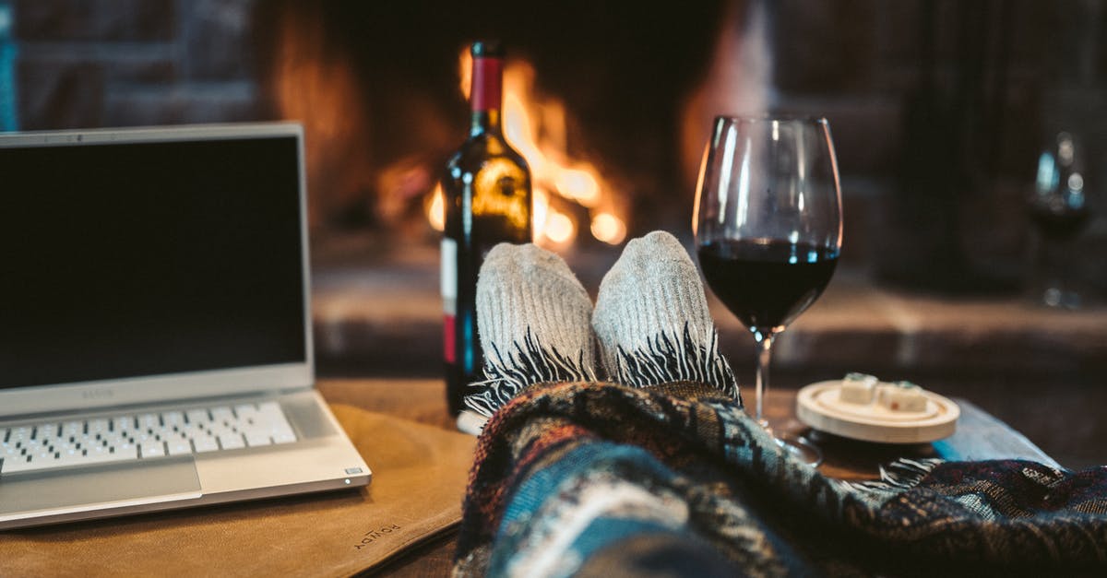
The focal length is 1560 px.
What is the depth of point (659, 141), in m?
2.699
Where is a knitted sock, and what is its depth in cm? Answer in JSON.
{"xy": [529, 324], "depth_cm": 107.2}
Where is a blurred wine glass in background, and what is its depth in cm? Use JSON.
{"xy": [1058, 220], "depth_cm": 194.9}
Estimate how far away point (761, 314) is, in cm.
112.7
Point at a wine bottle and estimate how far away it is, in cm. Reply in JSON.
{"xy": [478, 215], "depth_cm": 121.2}
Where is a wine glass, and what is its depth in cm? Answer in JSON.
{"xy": [768, 230], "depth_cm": 109.7}
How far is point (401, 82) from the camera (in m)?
2.648
